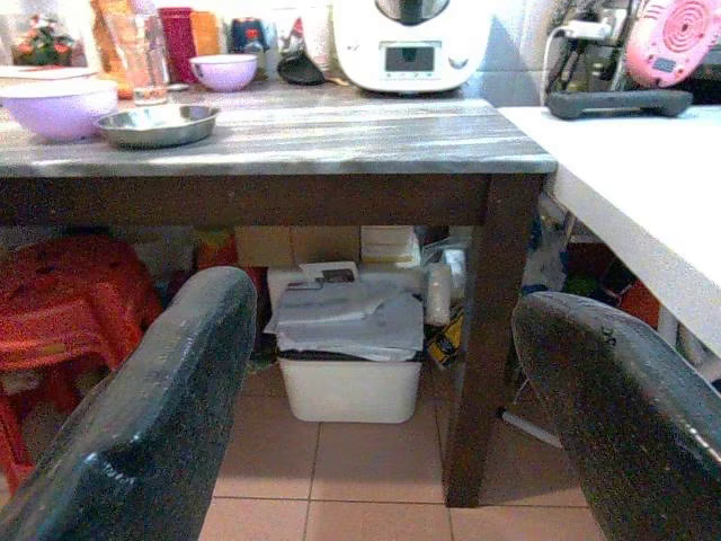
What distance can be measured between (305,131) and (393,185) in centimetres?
17.8

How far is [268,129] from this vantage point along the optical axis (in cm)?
64.2

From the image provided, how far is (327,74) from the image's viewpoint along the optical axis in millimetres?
1033

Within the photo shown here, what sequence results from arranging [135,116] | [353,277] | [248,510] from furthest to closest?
[353,277], [248,510], [135,116]

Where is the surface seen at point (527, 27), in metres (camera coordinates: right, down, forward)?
(0.375, -0.565, 1.047)

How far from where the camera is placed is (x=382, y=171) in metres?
0.508

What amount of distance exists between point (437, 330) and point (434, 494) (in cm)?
36.0

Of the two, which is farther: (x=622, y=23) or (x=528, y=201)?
(x=622, y=23)

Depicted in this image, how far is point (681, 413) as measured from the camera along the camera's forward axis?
6.1 cm

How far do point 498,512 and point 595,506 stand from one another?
0.956 metres

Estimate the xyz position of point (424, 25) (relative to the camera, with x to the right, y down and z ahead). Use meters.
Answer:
(0.108, -0.449, 0.827)

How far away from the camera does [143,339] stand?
2.79 inches

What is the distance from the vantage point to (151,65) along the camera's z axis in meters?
0.763

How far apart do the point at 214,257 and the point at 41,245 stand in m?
0.363

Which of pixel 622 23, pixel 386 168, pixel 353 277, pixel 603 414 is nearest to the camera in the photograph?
pixel 603 414

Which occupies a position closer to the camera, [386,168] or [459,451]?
[386,168]

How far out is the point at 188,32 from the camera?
97.7 centimetres

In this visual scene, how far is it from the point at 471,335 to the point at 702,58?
569 millimetres

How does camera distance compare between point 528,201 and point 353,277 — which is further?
point 353,277

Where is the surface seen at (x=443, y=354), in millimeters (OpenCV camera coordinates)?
(196, 204, 1146)

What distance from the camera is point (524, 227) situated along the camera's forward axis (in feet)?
1.827

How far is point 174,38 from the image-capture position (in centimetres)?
98.4

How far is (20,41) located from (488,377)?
1100mm
